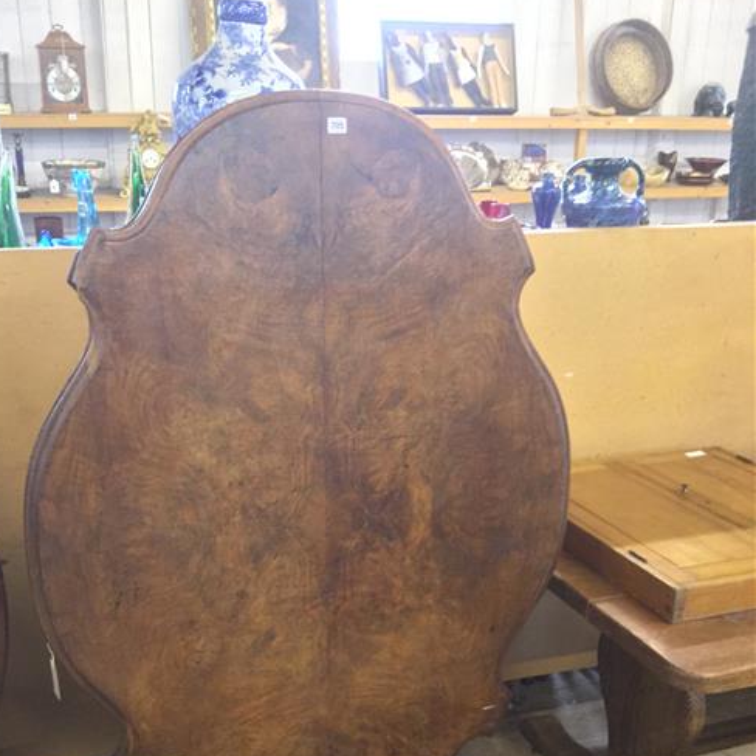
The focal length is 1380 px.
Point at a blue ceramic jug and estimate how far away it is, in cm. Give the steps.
Location: (601, 194)
Endpoints: (563, 188), (645, 200)
Size in the image = sqrt((645 - 563)^2 + (200 - 188)^2) = 83 px
Actual size ≈ 20.0 cm
Distance from the camera = focal length * actual size / size in the image = 1380 * 20.0 / 83 = 332.5 cm
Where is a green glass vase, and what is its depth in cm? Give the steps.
Location: (3, 209)
Endpoints: (3, 248), (5, 149)
Size in the image = sqrt((5 - 3)^2 + (248 - 149)^2) = 99 px
Actual size ≈ 21.2 cm
Distance from the camera = focal length * actual size / size in the image = 1380 * 21.2 / 99 = 295.5 cm
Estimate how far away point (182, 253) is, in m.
2.54
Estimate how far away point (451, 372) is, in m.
2.76
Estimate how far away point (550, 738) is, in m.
3.52
